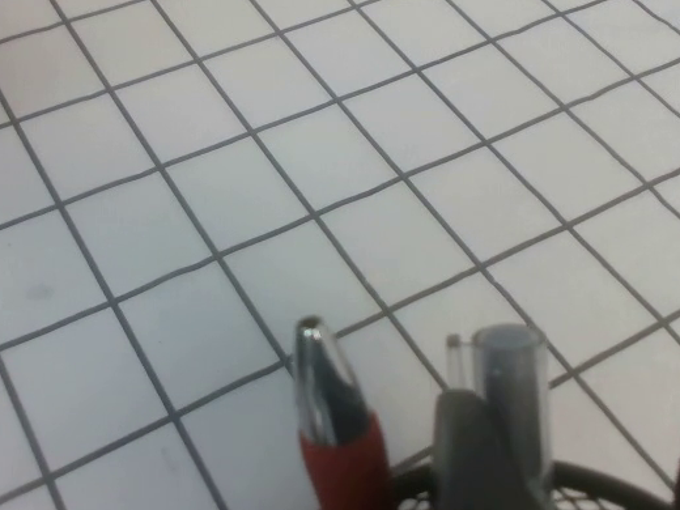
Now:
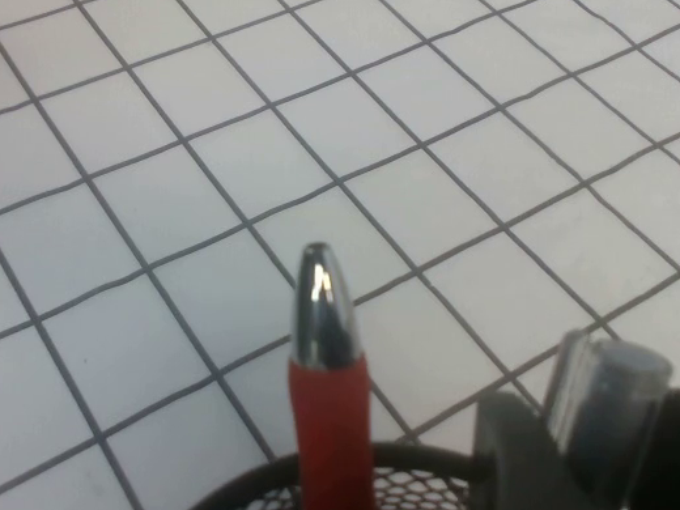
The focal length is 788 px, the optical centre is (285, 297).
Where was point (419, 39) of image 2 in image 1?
[483, 38]
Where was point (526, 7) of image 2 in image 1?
[589, 9]
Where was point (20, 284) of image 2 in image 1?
[97, 267]
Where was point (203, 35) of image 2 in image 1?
[271, 30]
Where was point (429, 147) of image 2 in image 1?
[493, 144]
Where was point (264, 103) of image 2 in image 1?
[331, 98]
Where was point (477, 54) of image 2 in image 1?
[542, 54]
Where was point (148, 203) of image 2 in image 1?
[218, 192]
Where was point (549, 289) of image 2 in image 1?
[612, 289]
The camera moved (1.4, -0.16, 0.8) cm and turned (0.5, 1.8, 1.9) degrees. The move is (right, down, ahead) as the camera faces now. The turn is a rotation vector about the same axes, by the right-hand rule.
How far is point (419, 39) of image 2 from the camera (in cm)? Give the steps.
Match in image 1: (483, 38)
Lens distortion: small
Corrected for the turn = (483, 38) rotated by (-0.5, -1.8, -1.9) degrees = (448, 41)
Shift in x = 448 − 419 = 29 px
Pixels from centre = 448 − 285 = 163 px
Depth = (focal length × move right − pixels from centre × move ahead) / shift = (788 × 1.4 − 163 × 0.8) / 29 = (1103.2 − 130.4) / 29 = 972.8 / 29 = 33.5 cm
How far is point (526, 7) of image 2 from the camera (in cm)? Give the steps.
Match in image 1: (589, 9)
Lens distortion: small
Corrected for the turn = (589, 9) rotated by (-0.5, -1.8, -1.9) degrees = (551, 11)
Shift in x = 551 − 526 = 25 px
Pixels from centre = 551 − 285 = 266 px
Depth = (focal length × move right − pixels from centre × move ahead) / shift = (788 × 1.4 − 266 × 0.8) / 25 = (1103.2 − 212.8) / 25 = 890.4 / 25 = 35.6 cm
